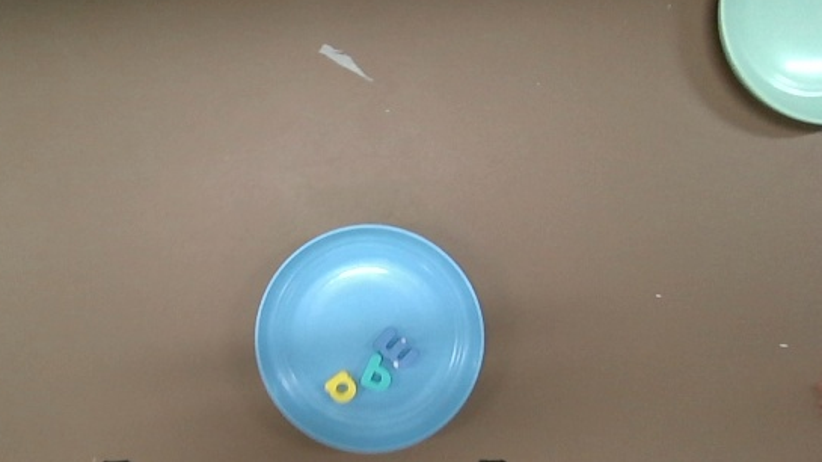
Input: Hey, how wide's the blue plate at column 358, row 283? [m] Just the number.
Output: 0.197
